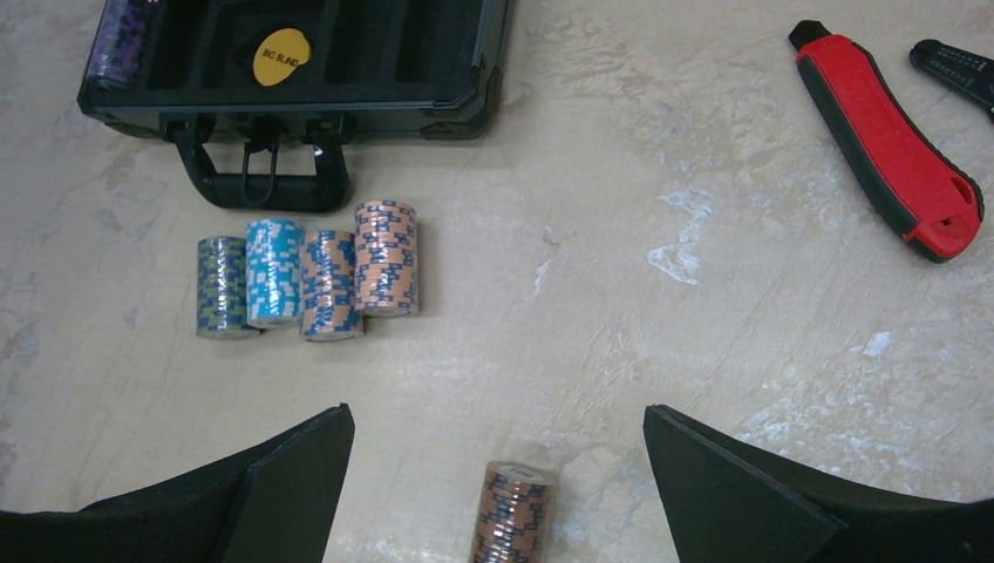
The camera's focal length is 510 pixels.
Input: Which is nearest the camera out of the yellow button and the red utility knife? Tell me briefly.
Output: The red utility knife is the nearer one.
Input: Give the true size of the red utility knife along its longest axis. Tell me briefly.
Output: Probably 0.156 m.
